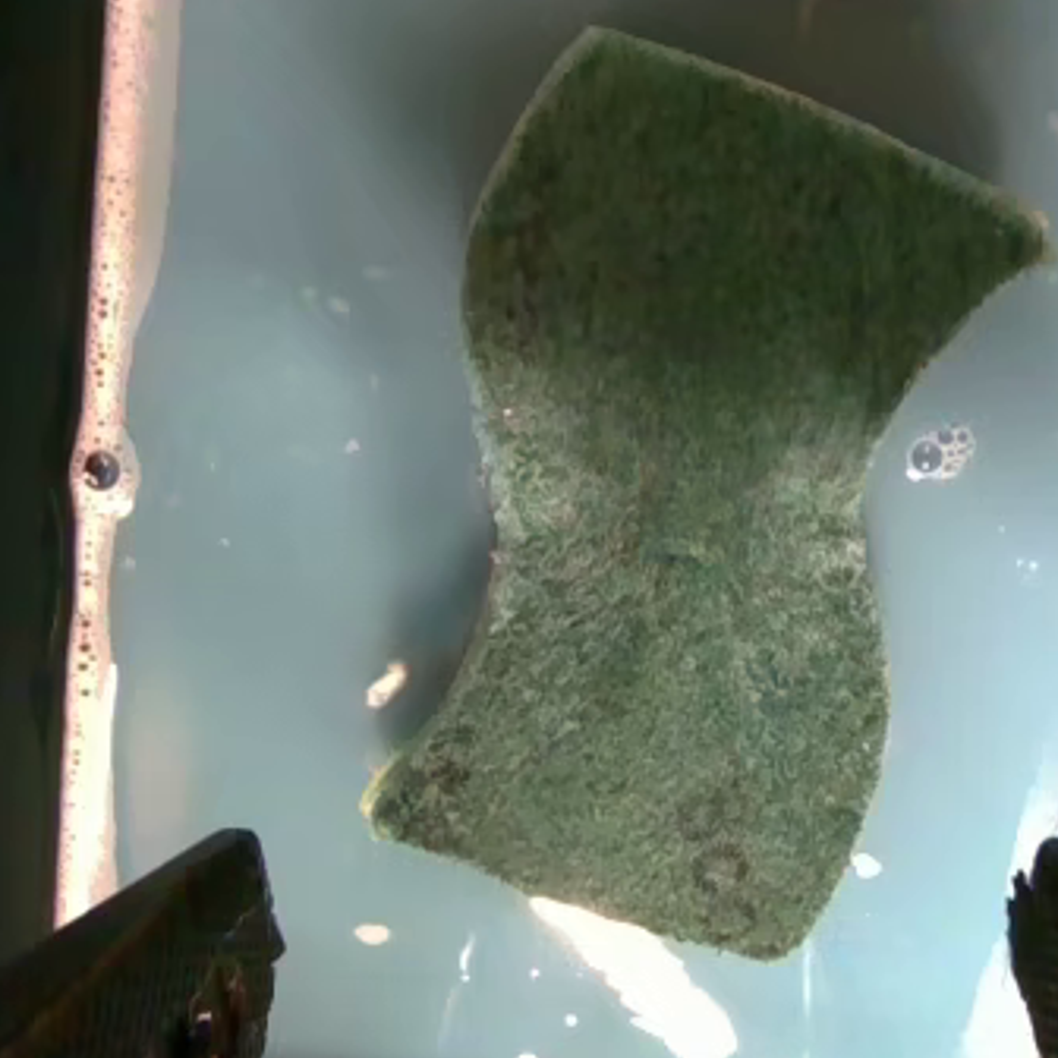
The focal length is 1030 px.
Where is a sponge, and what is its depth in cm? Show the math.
Position in the image: (735, 259)
Opposite edges: (550, 896), (802, 101)
Apparent size = √((802 - 550)² + (896 - 101)²) = 834 px
Actual size ≈ 11.0 cm
Depth = focal length · actual size / apparent size = 1030 · 11.0 / 834 = 13.6 cm
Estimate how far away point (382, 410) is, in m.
0.155
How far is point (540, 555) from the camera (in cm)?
14.1
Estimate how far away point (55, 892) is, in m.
0.168
